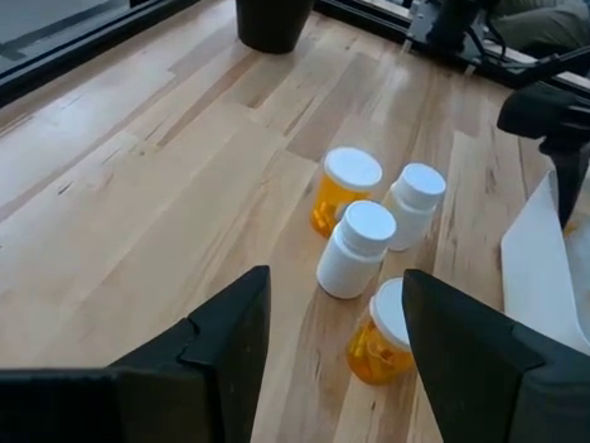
Camera distance of the white cap @ (354, 171)? Reply in plain English. It's 31.5 centimeters away.
Camera distance of the bottle @ (354, 253)? Reply in plain English. It's 27.5 centimeters away.
Should the end effector go left or right so it's aligned with the white cap @ (354, 171)? Reply in plain English. My answer: right.
how far left-right is the bottle @ (354, 253) relative to the hand
Reply in plain English. For the bottle @ (354, 253): 2.2 centimeters right.
